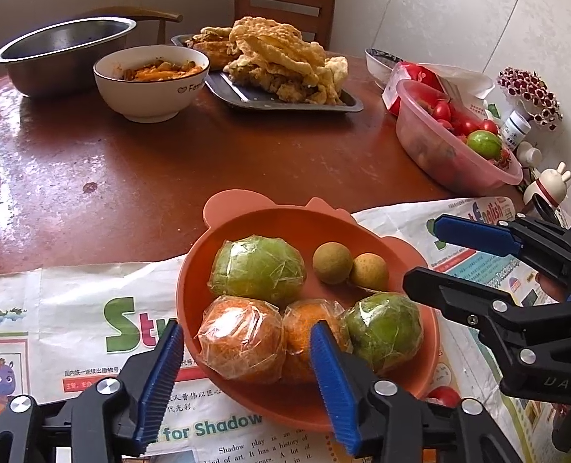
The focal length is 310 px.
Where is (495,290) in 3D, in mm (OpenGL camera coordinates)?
(94, -23, -112)

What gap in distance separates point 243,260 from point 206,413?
79 millimetres

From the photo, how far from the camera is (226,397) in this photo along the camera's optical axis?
0.137 meters

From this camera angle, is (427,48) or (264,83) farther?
(427,48)

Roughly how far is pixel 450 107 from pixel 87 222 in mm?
487

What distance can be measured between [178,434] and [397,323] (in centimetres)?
12.4

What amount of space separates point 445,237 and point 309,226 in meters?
0.093

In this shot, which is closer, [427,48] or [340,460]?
[340,460]

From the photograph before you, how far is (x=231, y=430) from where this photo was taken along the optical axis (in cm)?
12.6

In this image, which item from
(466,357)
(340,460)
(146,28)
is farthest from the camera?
(146,28)

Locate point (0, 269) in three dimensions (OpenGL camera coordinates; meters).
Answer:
(-0.185, -0.021, -0.135)

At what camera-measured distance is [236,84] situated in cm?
36.6

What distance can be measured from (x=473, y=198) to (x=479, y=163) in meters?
0.060

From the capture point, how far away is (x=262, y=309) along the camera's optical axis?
125 mm

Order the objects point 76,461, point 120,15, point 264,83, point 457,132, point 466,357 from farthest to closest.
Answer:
point 120,15 → point 457,132 → point 264,83 → point 466,357 → point 76,461

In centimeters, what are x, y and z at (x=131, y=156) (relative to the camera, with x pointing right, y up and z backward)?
(-12.8, 6.6, -23.3)

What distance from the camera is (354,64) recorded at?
0.605m

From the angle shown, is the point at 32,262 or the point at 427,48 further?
the point at 427,48

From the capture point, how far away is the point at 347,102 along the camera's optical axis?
39.6cm

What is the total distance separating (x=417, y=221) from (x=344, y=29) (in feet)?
3.476

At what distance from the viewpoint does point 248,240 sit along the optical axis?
15.8 cm

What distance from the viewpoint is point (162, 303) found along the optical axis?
0.157 m

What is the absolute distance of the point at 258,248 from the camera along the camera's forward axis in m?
0.152
